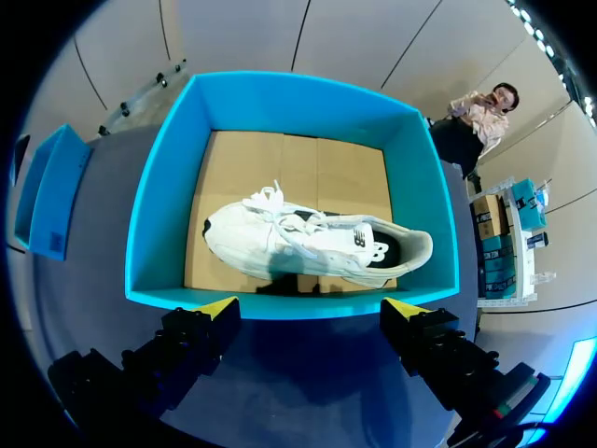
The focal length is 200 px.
Query: From where this photo was taken, how far away is point [184, 129]?
Result: about 20.2 centimeters
Query: Q: distance between point [257, 95] and point [248, 361]?
Result: about 41.0 centimeters
Query: distance point [274, 307] and point [335, 71]
Result: about 176.9 centimeters
Query: Estimate depth: point [459, 105].
Result: about 86.3 centimeters
Query: Kindly provide the distance between point [261, 130] and point [459, 105].
Result: about 140.8 centimeters
Query: Tell me how far into the scene point [261, 130] sits, measured from the camera.
Result: about 32.6 centimeters
Query: Depth estimate for point [335, 71], please.
Result: about 123.7 centimeters
